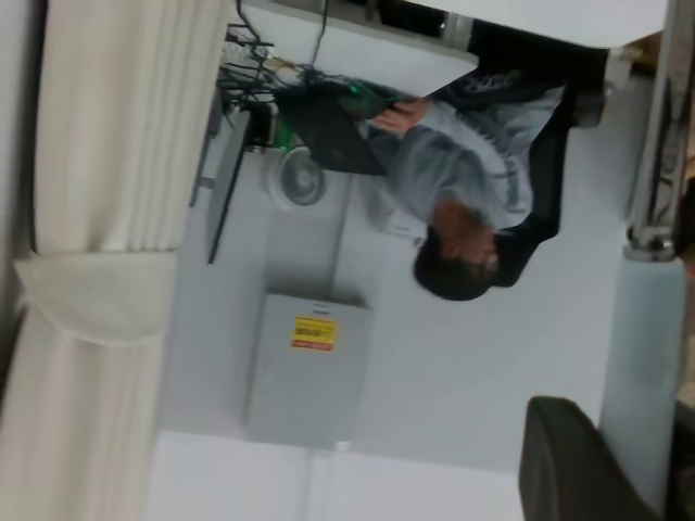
Estimate the camera's range to the seated person near [477, 185]. Measure in m. Answer in JSON.
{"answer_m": 2.03}
How far does the point at [491, 464] lie from the point of view of this shot, in m? Answer in JSON.
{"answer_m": 3.44}
Distance of the point at [328, 22] from the lens, in m? Answer in JSON.
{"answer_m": 1.11}
whether the point at [289, 20] is farther from the viewer than the point at [548, 179]
Answer in JSON.
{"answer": false}
What distance is the point at [40, 303] from the camera at, in m? Answer in JSON.
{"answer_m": 0.73}
Which is the more distant of the point at [247, 60] and the point at [462, 131]? Answer in JSON.
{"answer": "point at [462, 131]"}
